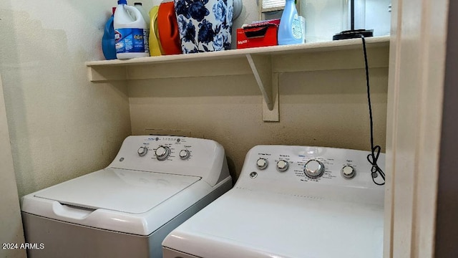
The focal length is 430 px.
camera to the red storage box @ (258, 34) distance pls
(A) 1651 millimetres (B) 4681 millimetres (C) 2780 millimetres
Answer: (A) 1651 millimetres
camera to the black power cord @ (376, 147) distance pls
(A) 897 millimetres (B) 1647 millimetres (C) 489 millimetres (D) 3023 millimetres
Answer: (B) 1647 millimetres
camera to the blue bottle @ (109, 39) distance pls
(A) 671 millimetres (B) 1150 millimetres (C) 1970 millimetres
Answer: (C) 1970 millimetres
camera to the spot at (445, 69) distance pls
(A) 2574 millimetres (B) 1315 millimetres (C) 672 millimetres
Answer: (C) 672 millimetres
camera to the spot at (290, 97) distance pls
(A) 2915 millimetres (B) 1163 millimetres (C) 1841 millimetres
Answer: (C) 1841 millimetres
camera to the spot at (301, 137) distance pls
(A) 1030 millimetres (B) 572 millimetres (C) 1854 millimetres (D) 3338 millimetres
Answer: (C) 1854 millimetres
